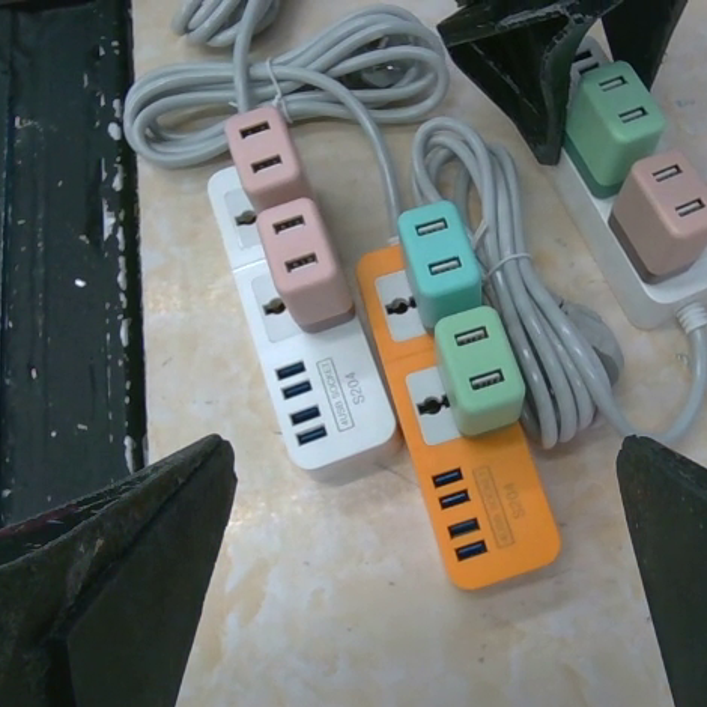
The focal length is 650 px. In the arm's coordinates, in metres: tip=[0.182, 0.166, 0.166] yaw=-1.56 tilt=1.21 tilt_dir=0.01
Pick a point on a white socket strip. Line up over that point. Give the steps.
White socket strip: pixel (331, 406)
Where the gripper would land: (432, 518)
Offset right in the picture ≈ -0.043 m
Offset up in the picture ≈ 0.047 m
Picture right, in the arm's axes = (cos(yaw), sin(yaw)) = (cos(-1.56), sin(-1.56)) = (0.011, -1.000)
Picture up, in the arm's axes = (-sin(yaw), cos(yaw)) = (1.000, 0.011)
Move = offset right × picture right + offset up × picture up = -0.043 × (0.011, -1.000) + 0.047 × (1.000, 0.011) = (0.047, 0.044) m
New position = tip + move = (0.182, 0.166) + (0.047, 0.044) = (0.229, 0.210) m
Distance to move = √(0.047² + 0.044²) = 0.064 m
Lined up already (within 0.02 m)? 0.064 ≥ 0.02, so no
